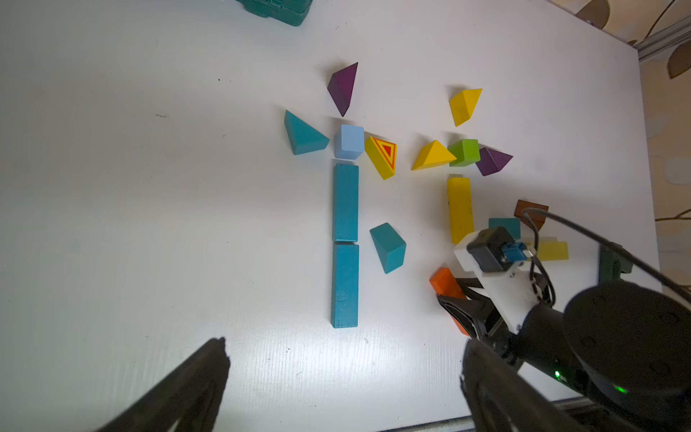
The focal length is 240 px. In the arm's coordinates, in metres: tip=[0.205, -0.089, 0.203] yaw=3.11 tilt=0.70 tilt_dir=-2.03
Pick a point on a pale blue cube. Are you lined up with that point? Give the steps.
Pale blue cube: pixel (348, 142)
Going straight down, the gripper lands at: (288, 289)
Offset right in the image ≈ 0.061 m
Offset up in the image ≈ 0.161 m
Image right, in the arm's axes = (cos(yaw), sin(yaw)) = (cos(3.11), sin(3.11)) = (-1.000, 0.032)
Image up, in the arm's axes = (-sin(yaw), cos(yaw)) = (-0.032, -1.000)
Move = offset right · image right + offset up · image up = 0.061 · (-1.000, 0.032) + 0.161 · (-0.032, -1.000) = (-0.066, -0.159) m
Goal = tip + move = (0.205, -0.089) + (-0.066, -0.159) = (0.139, -0.248) m
Distance to move = √((-0.066)² + (-0.159)²) = 0.172 m
Lined up (within 0.02 m)? 0.172 ≥ 0.02, so no
